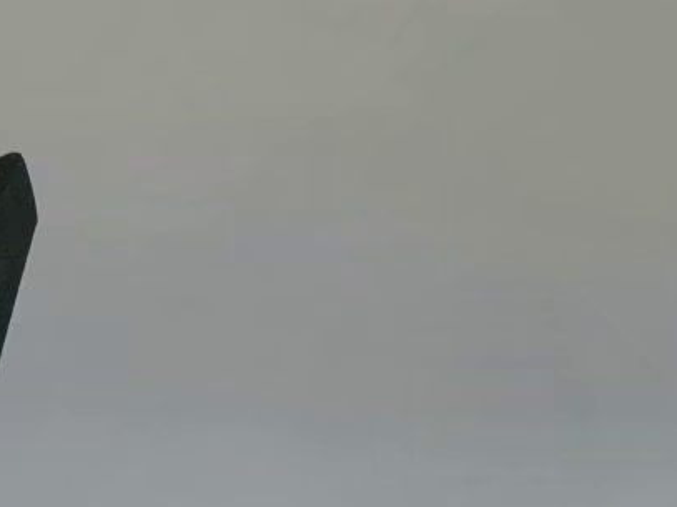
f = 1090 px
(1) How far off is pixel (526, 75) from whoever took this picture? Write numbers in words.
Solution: Fifty-four centimetres
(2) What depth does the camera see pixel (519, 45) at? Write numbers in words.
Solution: Fifty-six centimetres
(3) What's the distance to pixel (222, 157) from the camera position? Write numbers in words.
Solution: Forty-six centimetres
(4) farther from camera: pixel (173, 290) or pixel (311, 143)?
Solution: Pixel (311, 143)
